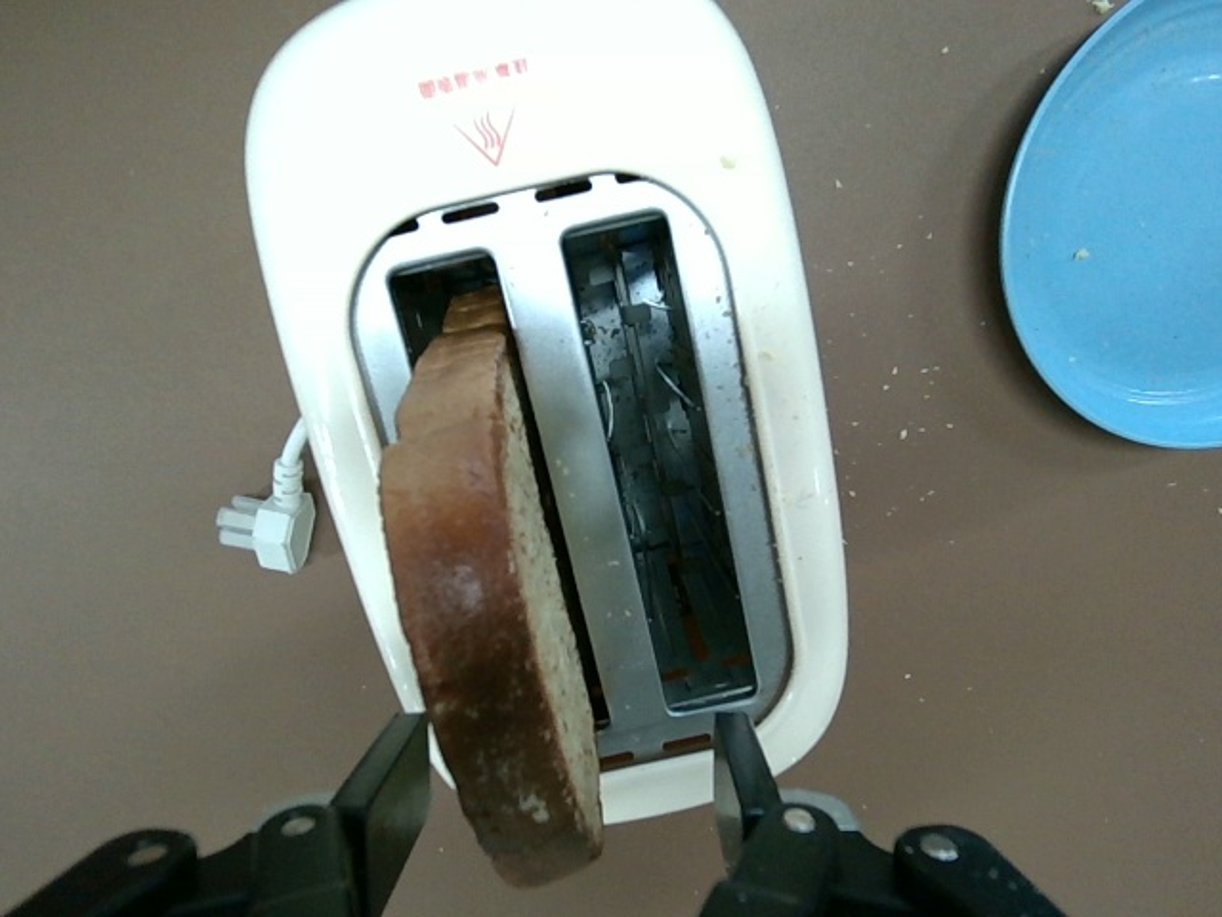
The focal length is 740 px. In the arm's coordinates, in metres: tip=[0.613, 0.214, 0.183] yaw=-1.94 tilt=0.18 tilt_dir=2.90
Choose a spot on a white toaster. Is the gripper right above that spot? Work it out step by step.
White toaster: pixel (327, 172)
Going straight down, the gripper lands at: (571, 746)
Gap right in the image: about -0.051 m
Gap up in the image: about 0.124 m
Image right, in the arm's axes = (cos(yaw), sin(yaw)) = (cos(-1.94), sin(-1.94)) = (-0.361, -0.933)
Image up, in the arm's axes = (-sin(yaw), cos(yaw)) = (0.933, -0.361)
Move = gap right * image right + gap up * image up = -0.051 * (-0.361, -0.933) + 0.124 * (0.933, -0.361) = (0.134, 0.003) m
Target = tip + move = (0.613, 0.214) + (0.134, 0.003) = (0.747, 0.217) m
Length of the move = sqrt(0.134^2 + 0.003^2) = 0.134 m
Lined up (within 0.02 m)? 0.134 >= 0.02, so no
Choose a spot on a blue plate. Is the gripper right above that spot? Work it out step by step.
Blue plate: pixel (1127, 213)
Going straight down, the gripper lands at: (571, 746)
Gap right in the image: about 0.241 m
Gap up in the image: about 0.123 m
Image right, in the arm's axes = (cos(yaw), sin(yaw)) = (cos(-1.94), sin(-1.94)) = (-0.361, -0.933)
Image up, in the arm's axes = (-sin(yaw), cos(yaw)) = (0.933, -0.361)
Move = gap right * image right + gap up * image up = 0.241 * (-0.361, -0.933) + 0.123 * (0.933, -0.361) = (0.028, -0.269) m
Target = tip + move = (0.613, 0.214) + (0.028, -0.269) = (0.641, -0.055) m
Length of the move = sqrt(0.028^2 + (-0.269)^2) = 0.270 m
Lined up (within 0.02 m)? 0.270 >= 0.02, so no
